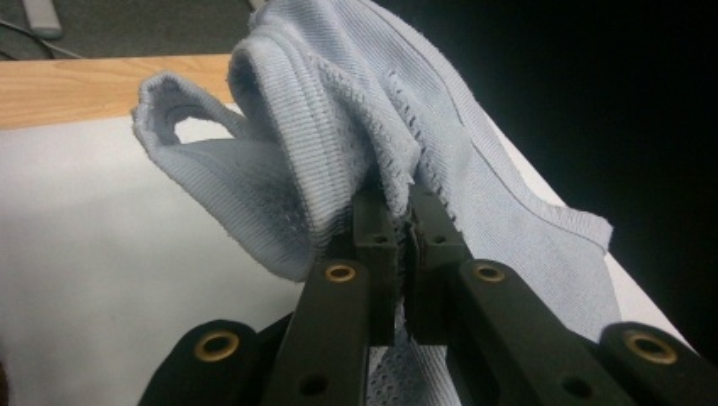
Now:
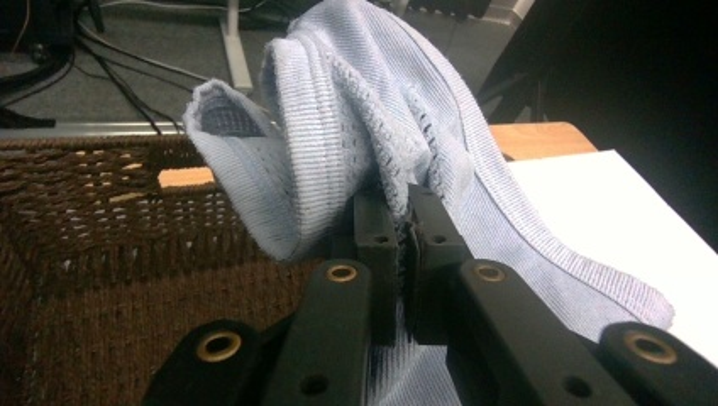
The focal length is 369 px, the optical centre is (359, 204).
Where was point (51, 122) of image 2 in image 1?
out of view
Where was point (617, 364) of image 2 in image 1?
on the gripper
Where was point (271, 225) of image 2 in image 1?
moved
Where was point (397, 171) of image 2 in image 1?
moved
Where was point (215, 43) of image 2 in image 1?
out of view
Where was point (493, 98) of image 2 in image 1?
hidden
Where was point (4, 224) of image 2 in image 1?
out of view
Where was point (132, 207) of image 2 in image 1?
out of view
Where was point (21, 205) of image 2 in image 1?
out of view
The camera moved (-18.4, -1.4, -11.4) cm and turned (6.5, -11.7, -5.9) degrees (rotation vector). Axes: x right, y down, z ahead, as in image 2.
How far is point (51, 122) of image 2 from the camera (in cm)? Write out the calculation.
Same point in image 1: out of view, so can't triangulate
Depth ≈ 108.6 cm
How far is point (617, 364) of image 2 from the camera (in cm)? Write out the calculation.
Same point in image 1: it moves with the camera, so can't triangulate
Depth ≈ 5.6 cm
